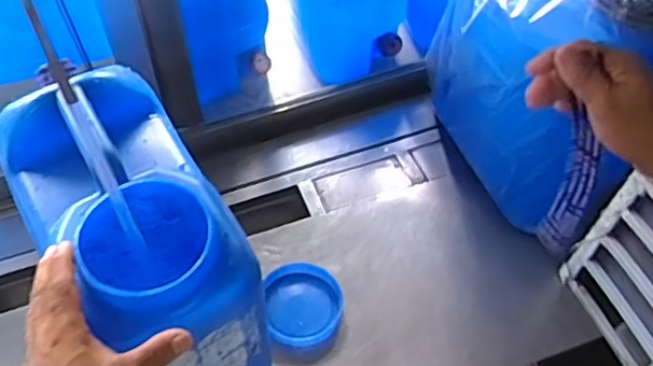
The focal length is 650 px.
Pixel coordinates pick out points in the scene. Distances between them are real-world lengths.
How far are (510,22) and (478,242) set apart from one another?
1.136ft

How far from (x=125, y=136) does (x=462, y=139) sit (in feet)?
1.77

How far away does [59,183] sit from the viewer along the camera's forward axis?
0.62 m

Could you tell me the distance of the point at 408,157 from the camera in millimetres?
1069

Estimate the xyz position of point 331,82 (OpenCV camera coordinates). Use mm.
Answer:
(7, -175, 1156)

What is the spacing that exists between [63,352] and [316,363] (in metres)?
0.46

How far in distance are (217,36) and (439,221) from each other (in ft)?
1.46

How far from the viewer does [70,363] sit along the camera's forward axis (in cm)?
44.9

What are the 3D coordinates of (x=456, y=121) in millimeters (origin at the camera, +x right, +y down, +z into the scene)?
(196, -93, 1005)

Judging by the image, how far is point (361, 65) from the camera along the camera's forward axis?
1.14 metres

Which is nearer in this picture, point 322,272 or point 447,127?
point 322,272

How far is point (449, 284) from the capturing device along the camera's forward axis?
0.94 metres

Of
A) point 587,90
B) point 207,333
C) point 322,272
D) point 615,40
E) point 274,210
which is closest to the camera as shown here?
point 587,90

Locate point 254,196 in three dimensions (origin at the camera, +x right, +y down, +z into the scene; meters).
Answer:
(-0.113, 0.022, 1.020)

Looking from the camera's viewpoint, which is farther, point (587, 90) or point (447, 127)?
point (447, 127)

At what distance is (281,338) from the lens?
87.2cm

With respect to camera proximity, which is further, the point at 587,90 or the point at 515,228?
the point at 515,228

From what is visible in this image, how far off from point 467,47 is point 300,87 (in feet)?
1.35

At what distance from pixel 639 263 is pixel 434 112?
0.43 meters

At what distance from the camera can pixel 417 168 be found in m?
1.06

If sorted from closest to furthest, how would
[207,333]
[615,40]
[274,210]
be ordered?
[207,333] → [615,40] → [274,210]

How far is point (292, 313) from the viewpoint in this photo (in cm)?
90.1

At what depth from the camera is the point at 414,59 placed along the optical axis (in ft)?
3.87
